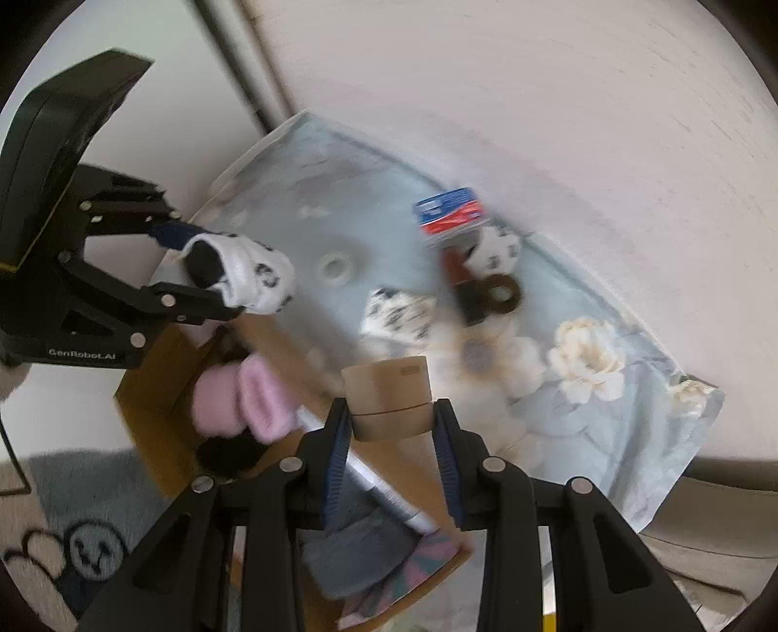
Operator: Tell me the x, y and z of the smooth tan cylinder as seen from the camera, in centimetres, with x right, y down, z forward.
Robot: (0.0, 2.5, 10.4)
